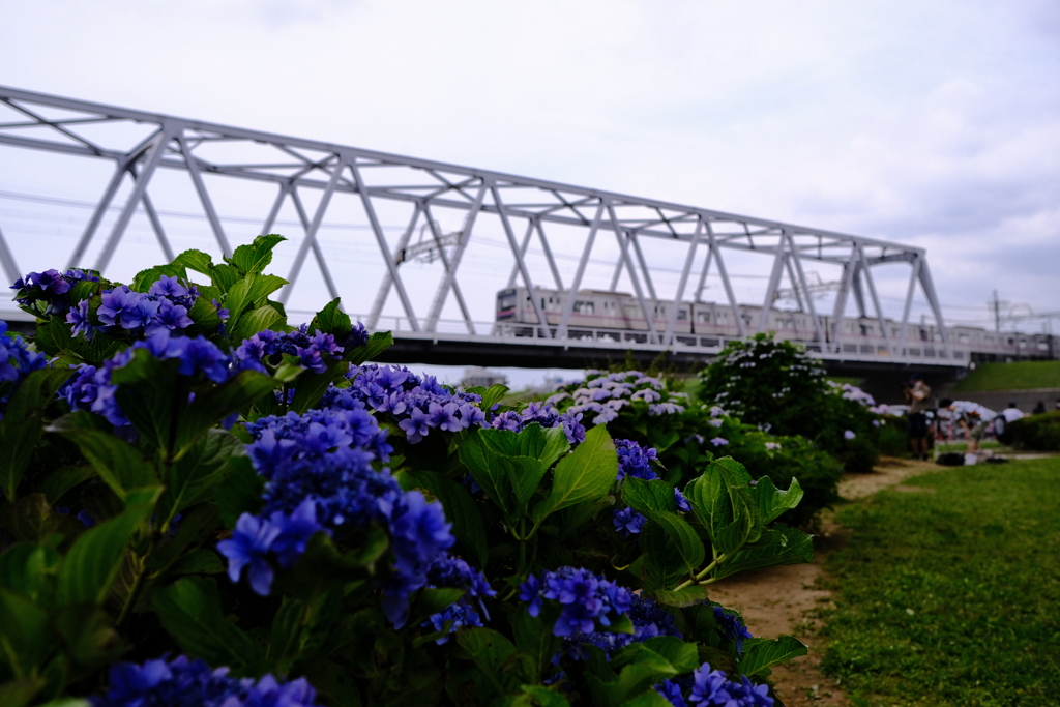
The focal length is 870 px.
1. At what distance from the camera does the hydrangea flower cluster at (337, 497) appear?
75.7 centimetres, roughly.
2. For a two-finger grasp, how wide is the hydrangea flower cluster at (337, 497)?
I'd say 17.7 centimetres.
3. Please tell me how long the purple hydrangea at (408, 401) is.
Roughly 16.1 centimetres.
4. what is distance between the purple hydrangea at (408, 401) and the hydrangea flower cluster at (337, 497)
I get 16.5 centimetres.
